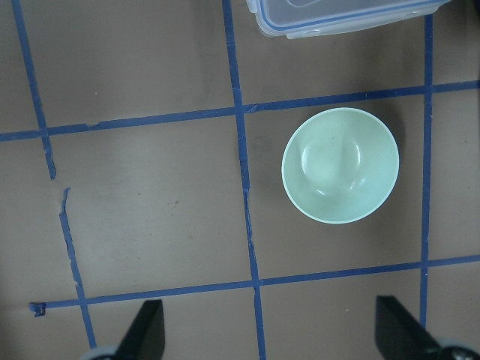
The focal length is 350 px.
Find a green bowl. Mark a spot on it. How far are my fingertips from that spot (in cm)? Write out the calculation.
Where the fingertips would meet: at (267, 305), depth: about 16.0 cm
Green bowl: at (340, 160), depth: about 44.8 cm
Ahead = object depth - fingertip depth = 44.8 - 16.0 = 28.8 cm
Right of the fingertips: about 11.6 cm
Down from the fingertips: about -8.2 cm
Total distance = sqrt(ahead^2 + right^2 + down^2) = sqrt(28.8^2 + 11.6^2 + (-8.2)^2) = 32.1 cm
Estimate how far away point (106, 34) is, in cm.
41.2
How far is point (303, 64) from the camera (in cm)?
42.4
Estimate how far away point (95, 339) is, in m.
0.504
